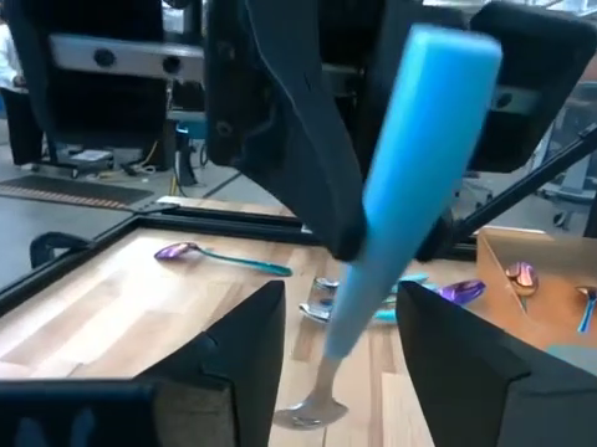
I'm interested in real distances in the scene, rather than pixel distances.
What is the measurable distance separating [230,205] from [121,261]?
25.7 centimetres

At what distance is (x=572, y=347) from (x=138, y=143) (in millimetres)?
340

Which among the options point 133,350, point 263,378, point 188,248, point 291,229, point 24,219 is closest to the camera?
point 263,378

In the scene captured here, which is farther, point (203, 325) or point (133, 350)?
point (203, 325)

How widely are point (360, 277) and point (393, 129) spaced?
0.036 m

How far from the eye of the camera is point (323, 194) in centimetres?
8.8

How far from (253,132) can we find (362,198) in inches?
2.24

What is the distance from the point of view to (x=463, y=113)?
0.065 m

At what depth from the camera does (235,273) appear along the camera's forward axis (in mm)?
544

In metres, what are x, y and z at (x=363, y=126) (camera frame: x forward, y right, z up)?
(0.131, 0.021, 0.032)

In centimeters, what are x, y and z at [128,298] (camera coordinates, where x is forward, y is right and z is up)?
(47.7, -20.1, -8.9)

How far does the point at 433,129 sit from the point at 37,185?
4.174 meters

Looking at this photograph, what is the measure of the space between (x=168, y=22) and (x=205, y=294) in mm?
395

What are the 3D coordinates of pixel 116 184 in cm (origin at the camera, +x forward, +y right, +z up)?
(363.9, -163.7, 35.2)

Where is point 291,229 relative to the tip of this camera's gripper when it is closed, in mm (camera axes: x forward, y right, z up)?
(552, -23, 11)

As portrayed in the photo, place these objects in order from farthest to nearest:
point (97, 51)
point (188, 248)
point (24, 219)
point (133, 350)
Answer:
point (24, 219) → point (188, 248) → point (133, 350) → point (97, 51)

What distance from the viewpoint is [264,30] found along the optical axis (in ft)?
0.338

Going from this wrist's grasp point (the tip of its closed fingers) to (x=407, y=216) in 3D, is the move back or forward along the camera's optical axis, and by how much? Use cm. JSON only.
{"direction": "back", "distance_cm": 3.2}

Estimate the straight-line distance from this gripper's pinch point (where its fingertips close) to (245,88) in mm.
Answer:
67

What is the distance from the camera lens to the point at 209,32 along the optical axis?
0.112 metres

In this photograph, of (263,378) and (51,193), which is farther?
(51,193)

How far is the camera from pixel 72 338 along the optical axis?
0.404 meters

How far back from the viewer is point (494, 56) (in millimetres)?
61

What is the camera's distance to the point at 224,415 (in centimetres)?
5.4

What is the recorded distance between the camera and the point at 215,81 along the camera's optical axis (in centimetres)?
11.9

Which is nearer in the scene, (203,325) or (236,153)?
(236,153)

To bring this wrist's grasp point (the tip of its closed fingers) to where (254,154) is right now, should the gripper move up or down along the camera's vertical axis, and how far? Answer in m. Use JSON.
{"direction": "up", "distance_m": 0.042}
